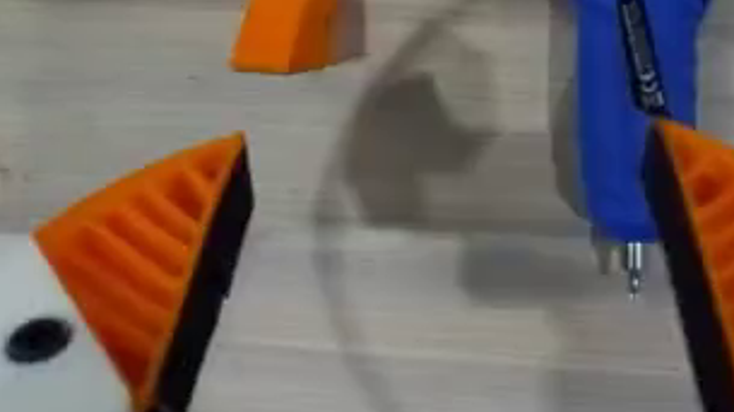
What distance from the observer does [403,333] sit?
0.392 meters

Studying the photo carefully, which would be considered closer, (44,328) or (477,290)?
(44,328)

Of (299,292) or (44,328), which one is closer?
(44,328)

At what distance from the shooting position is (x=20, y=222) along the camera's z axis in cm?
40.6

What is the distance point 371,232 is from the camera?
0.385 meters

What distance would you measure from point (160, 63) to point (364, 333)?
147 millimetres

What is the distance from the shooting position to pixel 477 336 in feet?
1.273

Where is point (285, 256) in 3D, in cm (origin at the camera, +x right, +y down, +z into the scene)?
(-3.5, 2.1, 39.2)

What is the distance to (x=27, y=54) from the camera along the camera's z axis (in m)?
0.390

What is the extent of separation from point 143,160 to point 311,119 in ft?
0.250

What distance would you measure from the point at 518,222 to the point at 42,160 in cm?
21.1

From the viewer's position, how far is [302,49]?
0.303 m

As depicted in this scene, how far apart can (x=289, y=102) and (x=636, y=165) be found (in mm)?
148

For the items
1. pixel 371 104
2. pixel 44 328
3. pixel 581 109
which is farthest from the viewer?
pixel 371 104

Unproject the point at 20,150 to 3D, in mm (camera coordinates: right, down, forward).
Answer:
(-152, -25, 399)

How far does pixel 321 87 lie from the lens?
0.376 m

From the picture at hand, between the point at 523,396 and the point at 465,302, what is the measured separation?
4.8 centimetres

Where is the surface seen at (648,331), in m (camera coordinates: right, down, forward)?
(0.121, 0.053, 0.378)

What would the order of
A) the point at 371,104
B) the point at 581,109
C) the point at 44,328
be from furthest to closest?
the point at 371,104 > the point at 581,109 > the point at 44,328

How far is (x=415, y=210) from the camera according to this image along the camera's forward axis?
381mm

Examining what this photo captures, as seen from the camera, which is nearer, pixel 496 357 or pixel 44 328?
pixel 44 328

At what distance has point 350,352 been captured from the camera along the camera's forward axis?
0.397 m

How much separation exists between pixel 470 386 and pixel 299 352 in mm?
76
